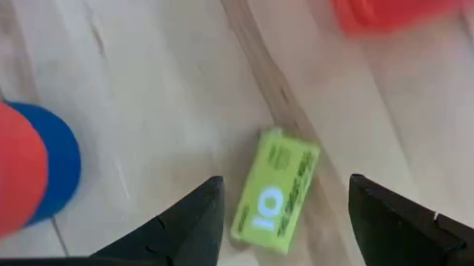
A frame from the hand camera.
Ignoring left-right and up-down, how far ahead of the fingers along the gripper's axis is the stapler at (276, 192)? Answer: Close to 1.0 inches.
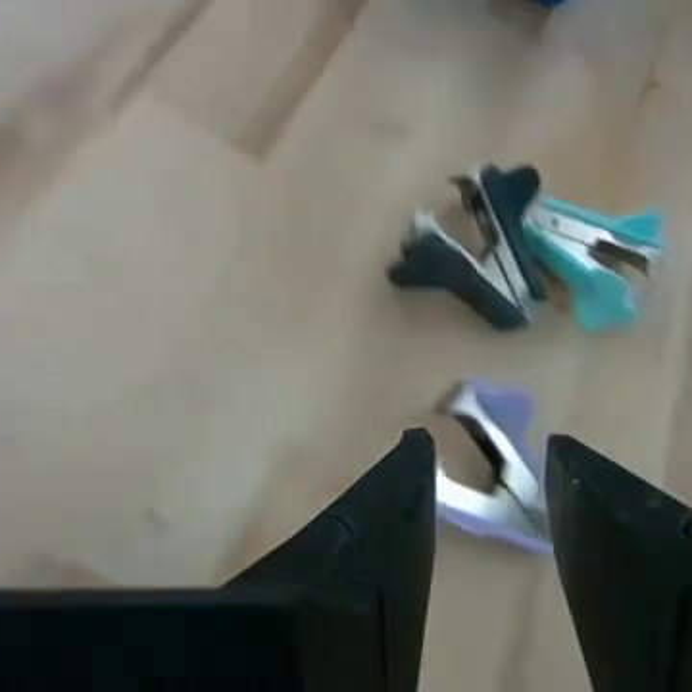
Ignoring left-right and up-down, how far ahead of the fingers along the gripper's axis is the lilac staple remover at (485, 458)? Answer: Close to 3.4 inches.
